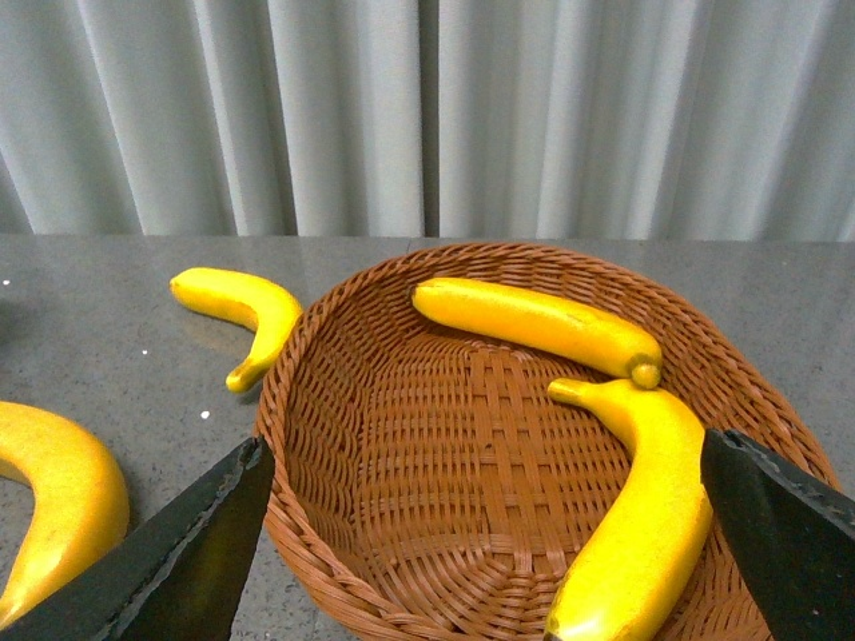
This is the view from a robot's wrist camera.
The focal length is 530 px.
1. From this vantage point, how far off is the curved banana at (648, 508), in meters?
About 0.228 m.
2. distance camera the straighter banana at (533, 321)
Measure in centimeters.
37.7 cm or so.
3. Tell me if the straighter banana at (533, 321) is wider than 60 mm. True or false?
False
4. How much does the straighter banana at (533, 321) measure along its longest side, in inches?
About 7.0 in, I think.
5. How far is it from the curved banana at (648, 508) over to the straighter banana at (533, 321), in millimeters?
Somewhere around 171 mm.
